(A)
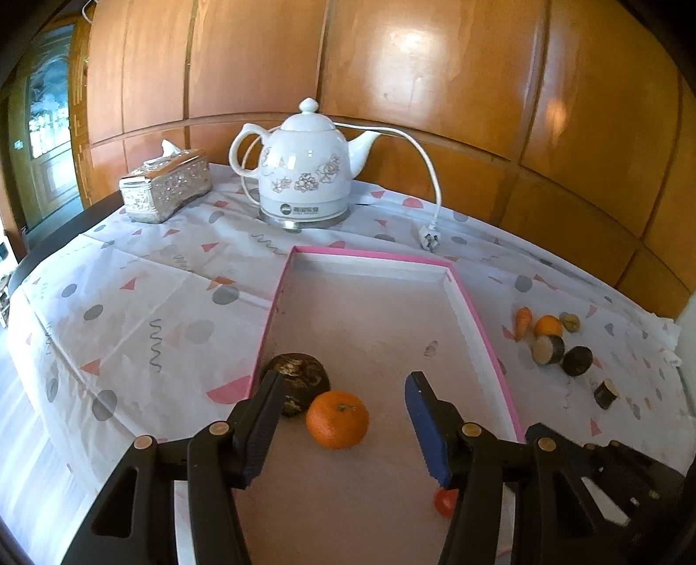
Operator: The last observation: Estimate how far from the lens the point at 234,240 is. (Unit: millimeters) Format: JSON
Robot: {"result_mm": 348}
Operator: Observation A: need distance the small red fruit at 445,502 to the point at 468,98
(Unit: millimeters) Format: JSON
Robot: {"result_mm": 540}
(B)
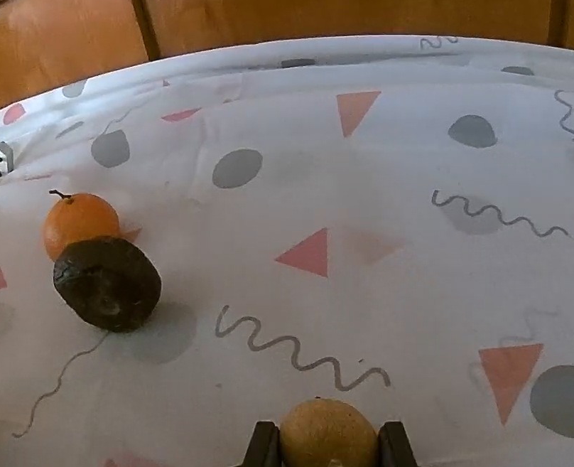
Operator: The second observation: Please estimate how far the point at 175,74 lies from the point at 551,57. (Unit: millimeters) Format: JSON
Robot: {"result_mm": 342}
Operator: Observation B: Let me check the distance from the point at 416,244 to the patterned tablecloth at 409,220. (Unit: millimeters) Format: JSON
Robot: {"result_mm": 16}
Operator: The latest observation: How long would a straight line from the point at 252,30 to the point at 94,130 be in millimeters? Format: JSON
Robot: {"result_mm": 167}
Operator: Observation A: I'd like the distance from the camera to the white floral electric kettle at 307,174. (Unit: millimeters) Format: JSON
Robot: {"result_mm": 349}
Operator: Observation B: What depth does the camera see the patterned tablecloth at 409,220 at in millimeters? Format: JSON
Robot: {"result_mm": 193}
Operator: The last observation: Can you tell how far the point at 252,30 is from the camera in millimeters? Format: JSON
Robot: {"result_mm": 382}
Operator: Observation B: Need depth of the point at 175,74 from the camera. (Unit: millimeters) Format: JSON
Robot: {"result_mm": 390}
